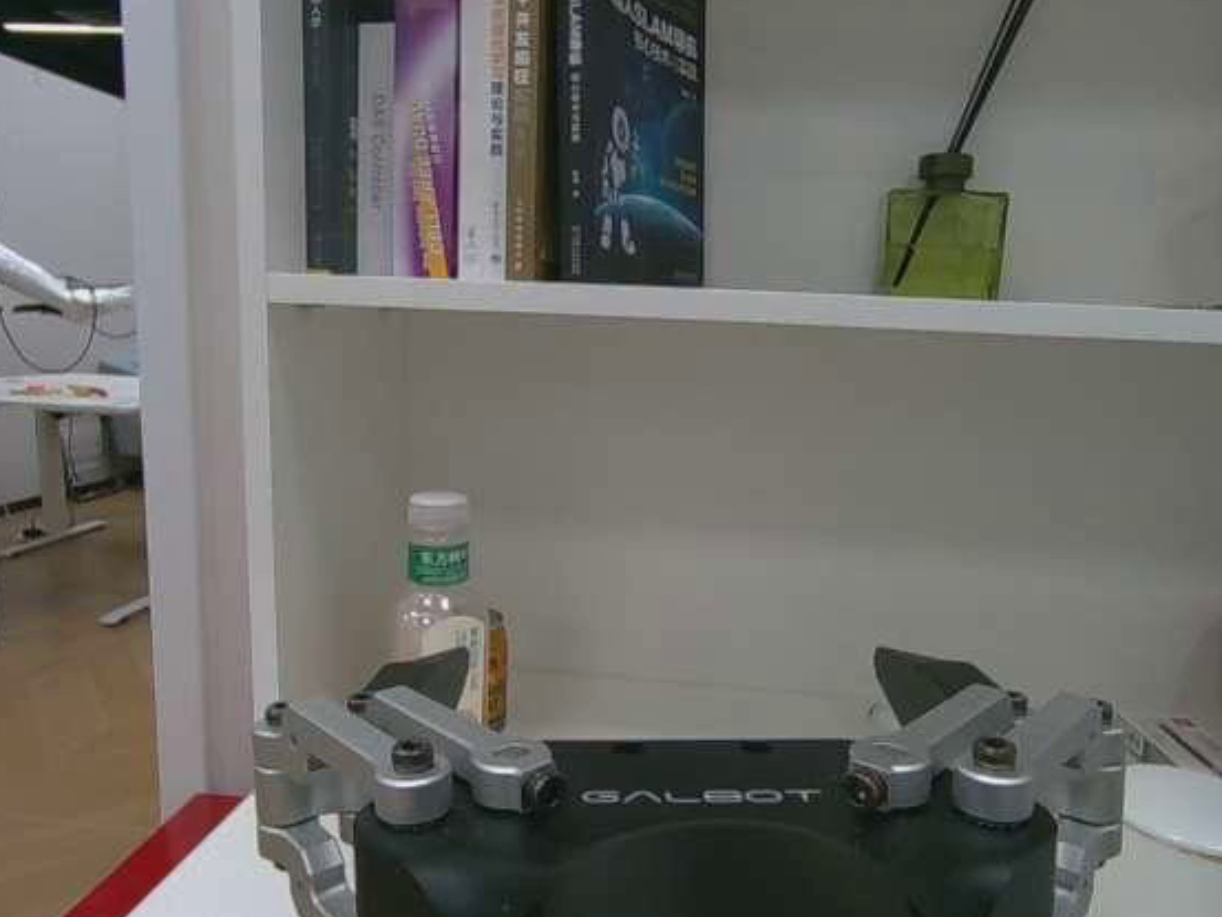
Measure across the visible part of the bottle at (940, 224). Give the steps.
Actual span ≈ 8.9 cm
Edge pixels: (885, 221), (1004, 229)
Span in the image = √((1004 - 885)² + (229 - 221)²) = 119 px
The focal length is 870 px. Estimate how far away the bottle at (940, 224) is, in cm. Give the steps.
Distance = focal length × actual span / span in the image = 870 × 8.9 / 119 = 65.1 cm
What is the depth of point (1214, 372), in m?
0.700
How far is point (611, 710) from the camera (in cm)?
73.2
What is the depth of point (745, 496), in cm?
75.8
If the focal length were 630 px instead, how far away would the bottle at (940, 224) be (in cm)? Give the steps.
Distance = focal length × actual span / span in the image = 630 × 8.9 / 119 = 47.1 cm
